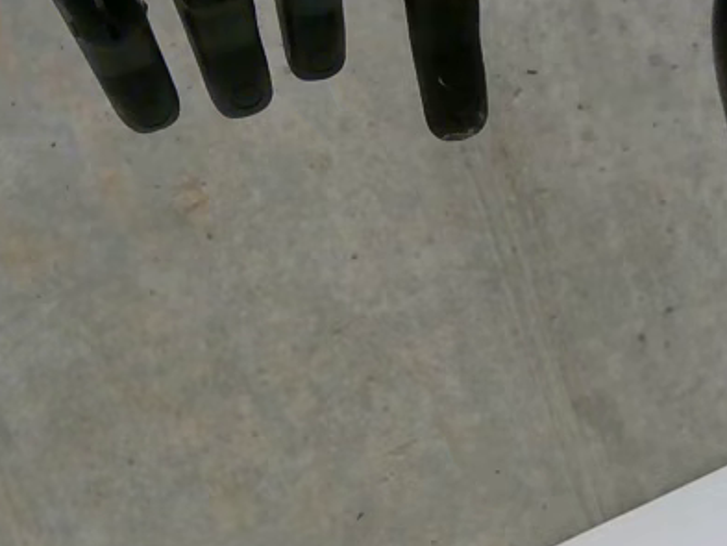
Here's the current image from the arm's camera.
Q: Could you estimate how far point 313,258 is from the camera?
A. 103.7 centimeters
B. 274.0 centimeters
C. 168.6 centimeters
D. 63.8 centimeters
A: D
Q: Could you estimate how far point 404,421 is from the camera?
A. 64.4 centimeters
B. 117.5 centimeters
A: A
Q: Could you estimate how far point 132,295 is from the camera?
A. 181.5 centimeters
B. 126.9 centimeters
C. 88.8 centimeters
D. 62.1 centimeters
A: D
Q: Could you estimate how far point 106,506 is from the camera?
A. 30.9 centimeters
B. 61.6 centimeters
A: B
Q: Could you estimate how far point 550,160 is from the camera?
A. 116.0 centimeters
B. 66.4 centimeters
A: B
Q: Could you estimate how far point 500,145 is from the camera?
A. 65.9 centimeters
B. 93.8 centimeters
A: A
